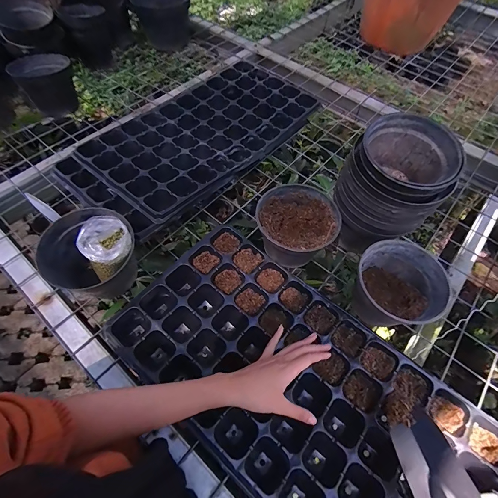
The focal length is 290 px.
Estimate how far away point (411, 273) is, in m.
0.404
